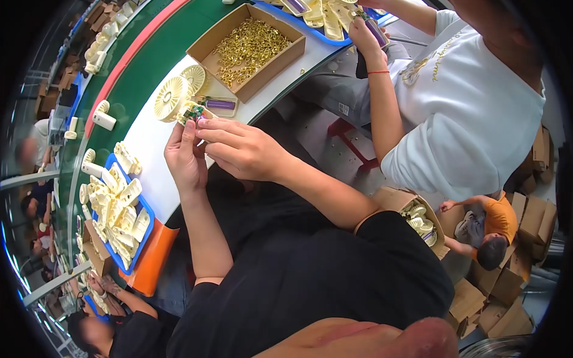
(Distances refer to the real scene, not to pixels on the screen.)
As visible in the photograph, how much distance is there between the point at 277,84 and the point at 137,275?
2.566ft

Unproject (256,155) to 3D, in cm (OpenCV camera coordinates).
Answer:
(-4.4, -3.5, 26.6)

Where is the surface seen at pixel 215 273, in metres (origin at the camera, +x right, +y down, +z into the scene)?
(-0.160, 0.209, 0.359)

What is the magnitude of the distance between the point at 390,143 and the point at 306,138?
850 millimetres

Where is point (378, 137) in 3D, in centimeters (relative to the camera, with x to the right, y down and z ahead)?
(17.4, -8.2, 32.1)

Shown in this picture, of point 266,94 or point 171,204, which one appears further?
point 171,204

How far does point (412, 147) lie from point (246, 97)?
1.116 ft

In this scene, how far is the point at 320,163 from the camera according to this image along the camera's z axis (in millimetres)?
1126

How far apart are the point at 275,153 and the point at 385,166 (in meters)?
0.217

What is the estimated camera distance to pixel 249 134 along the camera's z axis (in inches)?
10.79

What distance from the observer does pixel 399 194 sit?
2.626 feet

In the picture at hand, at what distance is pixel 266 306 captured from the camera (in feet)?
0.695

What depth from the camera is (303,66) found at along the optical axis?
37.0 cm

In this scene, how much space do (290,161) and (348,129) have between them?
0.835m

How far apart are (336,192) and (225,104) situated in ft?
0.978

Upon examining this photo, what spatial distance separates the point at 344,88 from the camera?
1.806 feet

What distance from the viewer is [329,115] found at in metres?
1.066

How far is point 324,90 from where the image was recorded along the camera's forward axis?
23.74 inches

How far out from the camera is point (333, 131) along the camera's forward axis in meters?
1.064

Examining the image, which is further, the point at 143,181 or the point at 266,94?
the point at 143,181
